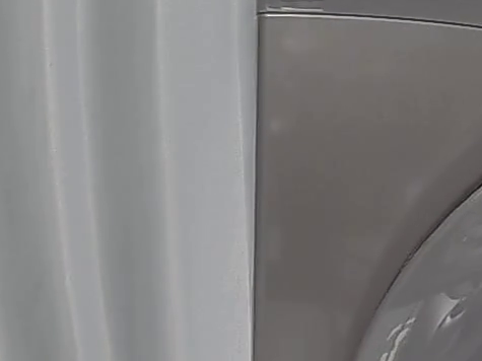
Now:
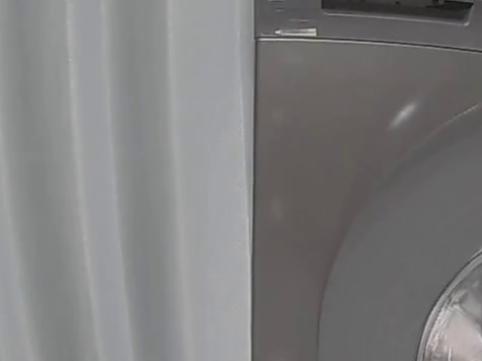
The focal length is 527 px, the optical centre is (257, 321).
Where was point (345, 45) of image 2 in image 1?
[386, 25]
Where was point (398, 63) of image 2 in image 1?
[459, 53]
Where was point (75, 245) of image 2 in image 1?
[54, 266]
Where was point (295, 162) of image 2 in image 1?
[313, 191]
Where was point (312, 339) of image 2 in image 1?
out of view
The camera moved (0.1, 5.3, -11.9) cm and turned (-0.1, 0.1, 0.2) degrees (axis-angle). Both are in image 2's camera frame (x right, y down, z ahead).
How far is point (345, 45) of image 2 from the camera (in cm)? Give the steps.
In image 1: (386, 25)
Lens distortion: too large to triangulate
Estimated depth ~ 37.8 cm
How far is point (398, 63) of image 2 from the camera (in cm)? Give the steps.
In image 1: (459, 53)
Lens distortion: too large to triangulate
Estimated depth ~ 38.2 cm
